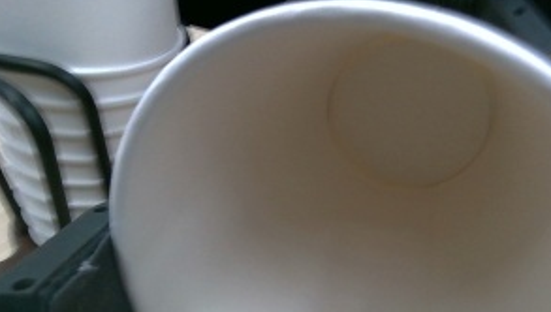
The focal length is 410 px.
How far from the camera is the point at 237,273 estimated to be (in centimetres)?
8.7

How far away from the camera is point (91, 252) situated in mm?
66

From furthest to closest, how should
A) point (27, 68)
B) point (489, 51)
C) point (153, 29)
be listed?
1. point (153, 29)
2. point (27, 68)
3. point (489, 51)

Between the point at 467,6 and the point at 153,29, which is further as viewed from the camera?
the point at 153,29

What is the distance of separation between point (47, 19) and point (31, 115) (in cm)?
4.1

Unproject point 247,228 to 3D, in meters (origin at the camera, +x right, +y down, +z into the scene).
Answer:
(-0.006, 0.016, 0.089)

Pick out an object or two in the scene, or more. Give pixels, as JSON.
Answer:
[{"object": "cup", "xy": [392, 239]}]

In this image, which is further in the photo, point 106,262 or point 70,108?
point 70,108

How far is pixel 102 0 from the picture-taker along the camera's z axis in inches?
6.28

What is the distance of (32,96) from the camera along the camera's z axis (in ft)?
0.554

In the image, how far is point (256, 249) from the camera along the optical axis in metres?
0.090

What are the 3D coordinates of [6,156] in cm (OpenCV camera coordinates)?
(-12.7, 0.1, 19.9)

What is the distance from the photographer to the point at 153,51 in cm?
18.3

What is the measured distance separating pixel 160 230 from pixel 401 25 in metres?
0.051

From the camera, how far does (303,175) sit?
11.8 centimetres

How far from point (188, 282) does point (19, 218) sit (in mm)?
197

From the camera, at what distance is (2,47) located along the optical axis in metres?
0.163

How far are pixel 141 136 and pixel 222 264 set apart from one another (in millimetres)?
31
